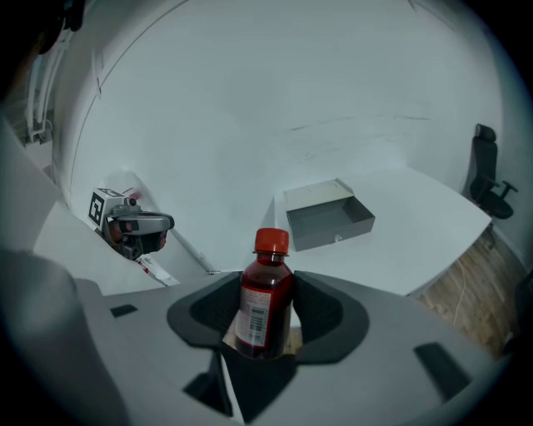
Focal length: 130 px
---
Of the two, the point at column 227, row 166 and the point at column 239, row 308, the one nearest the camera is the point at column 239, row 308.
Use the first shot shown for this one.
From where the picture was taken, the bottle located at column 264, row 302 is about 8 centimetres away.
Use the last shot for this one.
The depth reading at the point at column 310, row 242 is 31 centimetres.
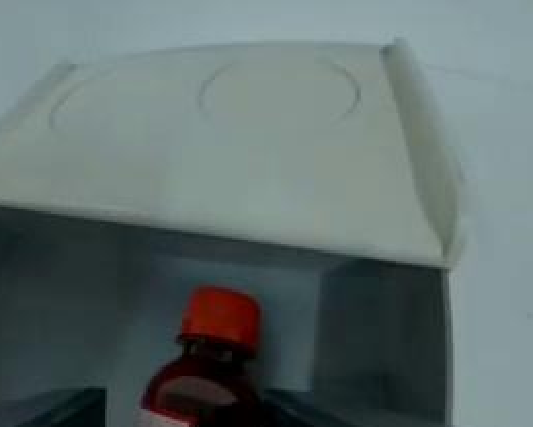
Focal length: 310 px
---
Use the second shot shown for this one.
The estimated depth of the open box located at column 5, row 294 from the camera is 14 centimetres.
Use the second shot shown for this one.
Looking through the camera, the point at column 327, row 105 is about 13 centimetres away.
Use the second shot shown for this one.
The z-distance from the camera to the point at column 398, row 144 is 12 centimetres.
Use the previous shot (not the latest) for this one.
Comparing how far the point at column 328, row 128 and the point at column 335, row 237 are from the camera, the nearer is the point at column 335, row 237.
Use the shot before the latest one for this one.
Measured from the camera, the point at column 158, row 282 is 86 centimetres away.
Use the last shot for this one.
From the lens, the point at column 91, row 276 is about 15 centimetres away.
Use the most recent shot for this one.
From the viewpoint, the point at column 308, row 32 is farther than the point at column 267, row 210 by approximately 20 centimetres.
